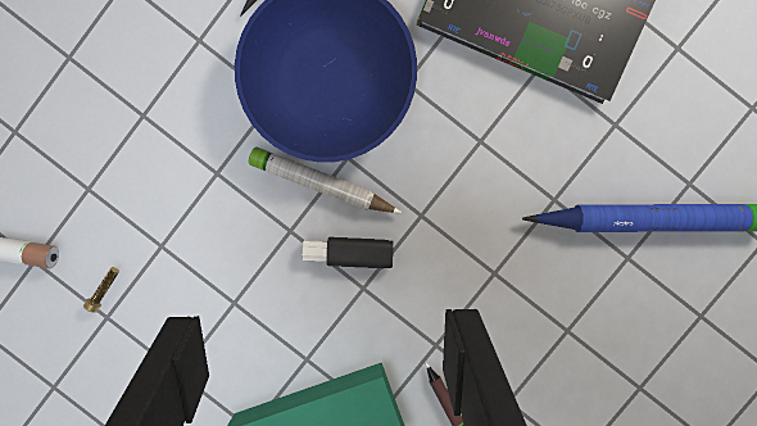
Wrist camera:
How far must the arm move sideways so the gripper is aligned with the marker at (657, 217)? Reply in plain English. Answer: Close to 18.7 cm right.
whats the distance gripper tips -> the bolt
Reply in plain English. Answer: About 22.4 cm straight-line.
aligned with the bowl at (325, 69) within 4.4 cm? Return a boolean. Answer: false
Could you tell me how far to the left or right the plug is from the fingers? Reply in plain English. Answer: I'd say 0.8 cm right.
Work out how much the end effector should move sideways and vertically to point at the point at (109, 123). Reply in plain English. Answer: 14.3 cm left and 2.4 cm up, then it's aligned.
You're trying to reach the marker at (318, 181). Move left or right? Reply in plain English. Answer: From what I can see, left.
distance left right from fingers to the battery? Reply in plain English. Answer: About 19.8 cm left.
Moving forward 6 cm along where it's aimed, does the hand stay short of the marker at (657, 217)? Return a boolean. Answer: true
